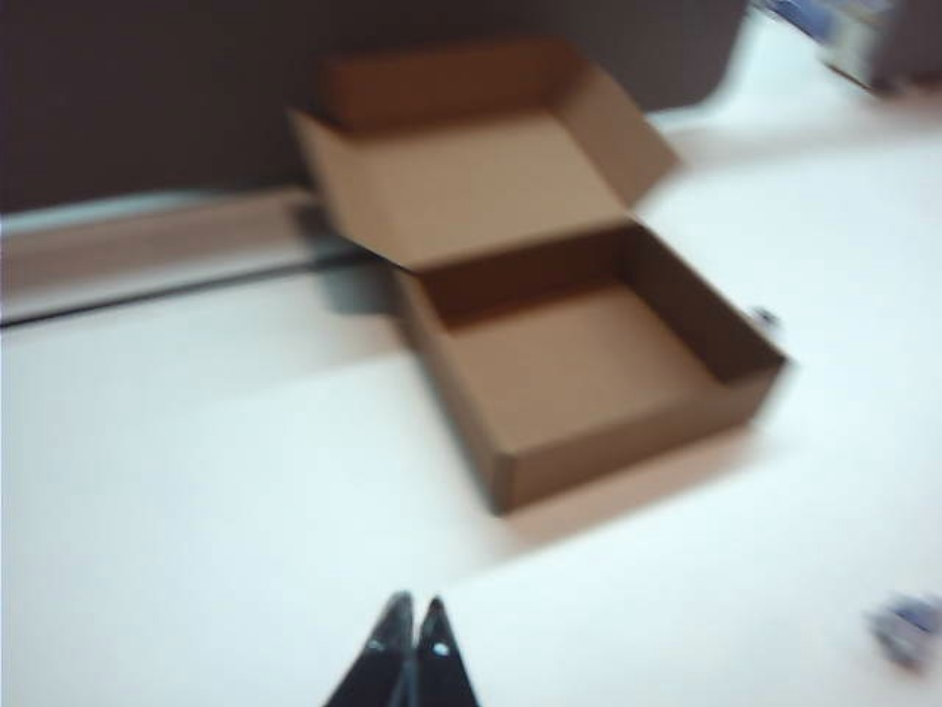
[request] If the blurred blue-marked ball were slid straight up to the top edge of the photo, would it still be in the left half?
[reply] no
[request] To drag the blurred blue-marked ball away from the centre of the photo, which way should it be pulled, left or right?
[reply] right
